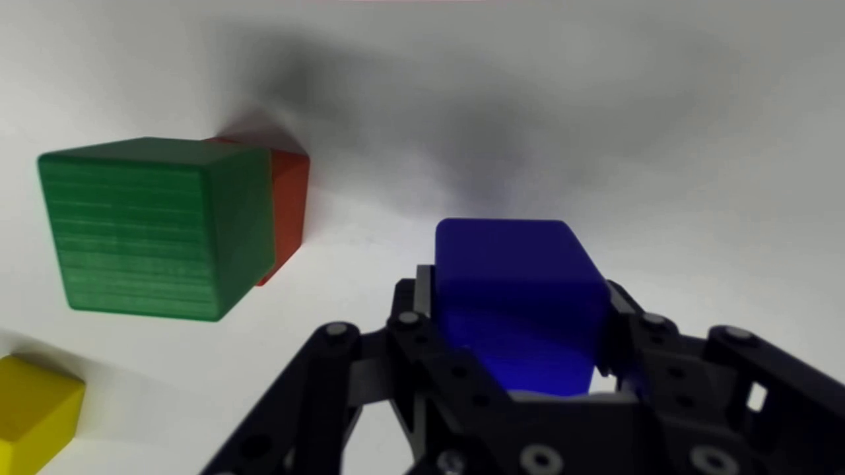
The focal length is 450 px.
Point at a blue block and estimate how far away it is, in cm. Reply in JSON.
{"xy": [520, 287], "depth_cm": 13.5}
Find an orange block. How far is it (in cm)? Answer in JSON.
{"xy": [292, 163], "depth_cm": 20.6}
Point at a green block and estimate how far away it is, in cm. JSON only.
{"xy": [160, 202], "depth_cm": 12.8}
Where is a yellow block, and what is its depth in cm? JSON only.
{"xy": [42, 394], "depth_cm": 26.2}
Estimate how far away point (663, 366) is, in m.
0.096
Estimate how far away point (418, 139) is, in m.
0.218
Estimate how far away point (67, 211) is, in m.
0.131
